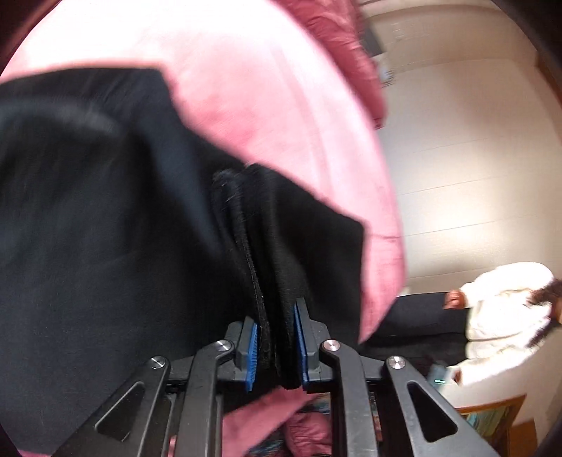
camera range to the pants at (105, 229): 10.7 cm.
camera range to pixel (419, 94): 144.1 cm.
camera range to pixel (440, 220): 154.5 cm.
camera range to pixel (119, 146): 11.2 cm.
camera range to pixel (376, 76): 101.6 cm.
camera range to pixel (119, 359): 9.8 cm.
